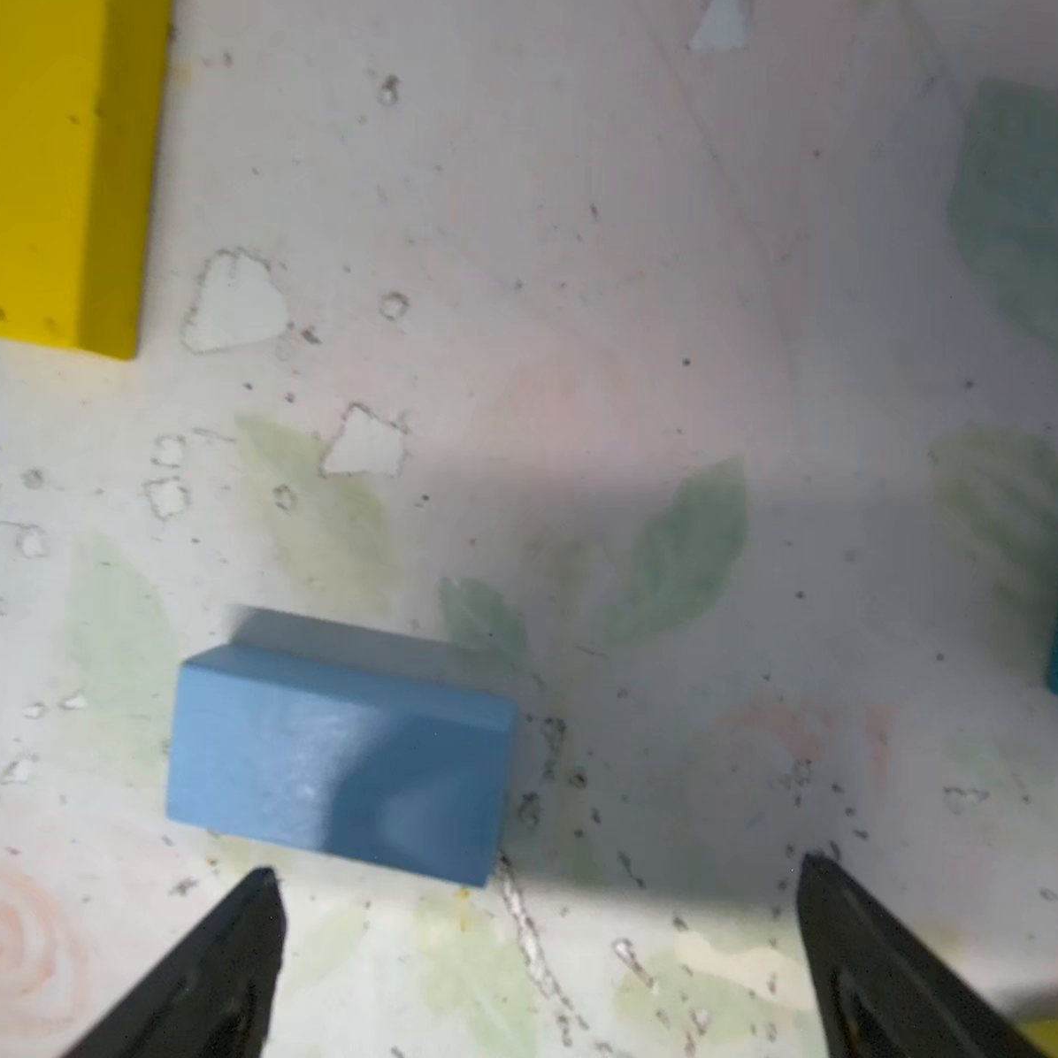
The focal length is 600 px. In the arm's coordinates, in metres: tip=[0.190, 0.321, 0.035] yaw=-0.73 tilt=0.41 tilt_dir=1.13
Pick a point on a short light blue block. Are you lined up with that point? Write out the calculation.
Short light blue block: at (341, 747)
Spot straight below the gripper: (538, 809)
Error right in the picture ≈ -0.033 m
Error up in the picture ≈ 0.016 m
Picture right, in the arm's axes = (cos(yaw), sin(yaw)) = (cos(-0.73), sin(-0.73)) = (0.745, -0.667)
Picture up, in the arm's axes = (-sin(yaw), cos(yaw)) = (0.667, 0.745)
Move = error right · picture right + error up · picture up = -0.033 · (0.745, -0.667) + 0.016 · (0.667, 0.745) = (-0.014, 0.034) m
New position = tip + move = (0.190, 0.321) + (-0.014, 0.034) = (0.176, 0.355) m
Distance to move = √((-0.014)² + 0.034²) = 0.037 m
Lined up (within 0.02 m)? 0.037 ≥ 0.02, so no
